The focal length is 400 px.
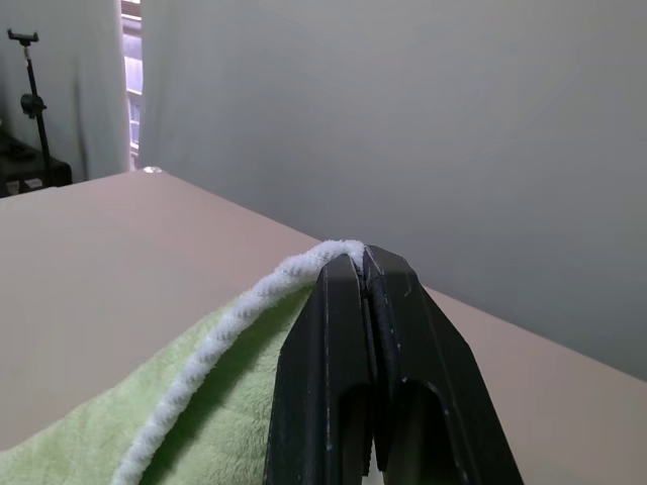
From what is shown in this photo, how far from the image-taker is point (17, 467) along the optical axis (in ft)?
0.474

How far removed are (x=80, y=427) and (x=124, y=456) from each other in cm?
3.8

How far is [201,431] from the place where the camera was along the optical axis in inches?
3.92

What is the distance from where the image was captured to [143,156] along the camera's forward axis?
47.09 inches

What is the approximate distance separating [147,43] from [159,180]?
0.456m

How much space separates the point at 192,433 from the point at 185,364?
1.8 centimetres

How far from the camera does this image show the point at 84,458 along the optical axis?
0.127m

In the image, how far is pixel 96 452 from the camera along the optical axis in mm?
123

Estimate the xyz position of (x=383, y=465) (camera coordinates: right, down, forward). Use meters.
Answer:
(0.011, 0.038, 0.067)

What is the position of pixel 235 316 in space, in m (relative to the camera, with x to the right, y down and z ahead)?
(-0.021, 0.018, 0.096)

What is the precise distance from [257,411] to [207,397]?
0.050ft

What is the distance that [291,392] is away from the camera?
2.40 inches

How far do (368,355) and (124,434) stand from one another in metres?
0.093

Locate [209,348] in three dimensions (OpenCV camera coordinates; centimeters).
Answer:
(-2.7, 2.6, 9.7)

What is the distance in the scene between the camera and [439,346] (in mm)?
66

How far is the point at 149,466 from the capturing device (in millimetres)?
104

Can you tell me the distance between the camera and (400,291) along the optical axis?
0.075m
